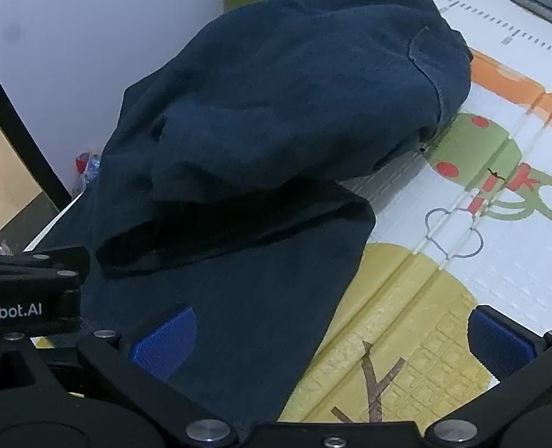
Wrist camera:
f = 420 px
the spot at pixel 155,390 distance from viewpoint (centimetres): 6.9
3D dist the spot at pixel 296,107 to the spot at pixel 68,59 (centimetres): 95.4
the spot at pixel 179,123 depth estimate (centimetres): 25.7
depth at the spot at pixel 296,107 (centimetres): 27.5
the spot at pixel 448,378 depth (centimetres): 25.9
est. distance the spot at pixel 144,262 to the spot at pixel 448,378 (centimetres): 22.1
